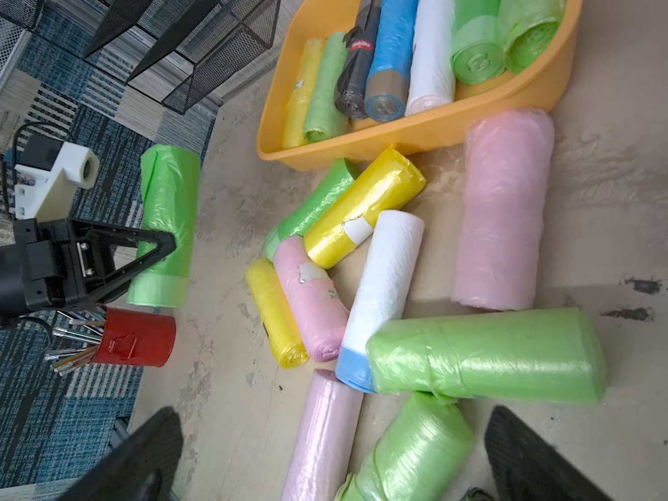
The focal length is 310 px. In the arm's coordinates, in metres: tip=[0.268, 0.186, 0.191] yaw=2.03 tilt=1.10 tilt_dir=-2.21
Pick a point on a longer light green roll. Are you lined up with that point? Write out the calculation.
Longer light green roll: at (388, 497)
Going straight down, the gripper lands at: (506, 422)
Error right in the image ≈ -0.070 m
Error up in the image ≈ -0.042 m
Image right, in the arm's axes = (cos(yaw), sin(yaw)) = (cos(2.03), sin(2.03)) = (-0.443, 0.896)
Image up, in the arm's axes = (-sin(yaw), cos(yaw)) = (-0.896, -0.443)
Move = error right * image right + error up * image up = -0.070 * (-0.443, 0.896) + (-0.042) * (-0.896, -0.443) = (0.069, -0.044) m
Goal = tip + move = (0.268, 0.186) + (0.069, -0.044) = (0.337, 0.142) m
Distance to move = sqrt(0.069^2 + (-0.044)^2) = 0.082 m
Lined up (within 0.02 m)? 0.082 >= 0.02, so no
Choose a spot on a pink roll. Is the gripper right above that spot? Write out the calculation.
Pink roll: at (509, 142)
Going straight down, the gripper lands at: (506, 422)
Error right in the image ≈ 0.052 m
Error up in the image ≈ 0.165 m
Image right, in the arm's axes = (cos(yaw), sin(yaw)) = (cos(2.03), sin(2.03)) = (-0.443, 0.896)
Image up, in the arm's axes = (-sin(yaw), cos(yaw)) = (-0.896, -0.443)
Move = error right * image right + error up * image up = 0.052 * (-0.443, 0.896) + 0.165 * (-0.896, -0.443) = (-0.171, -0.027) m
Goal = tip + move = (0.268, 0.186) + (-0.171, -0.027) = (0.097, 0.159) m
Distance to move = sqrt((-0.171)^2 + (-0.027)^2) = 0.173 m
Lined up (within 0.02 m)? 0.173 >= 0.02, so no
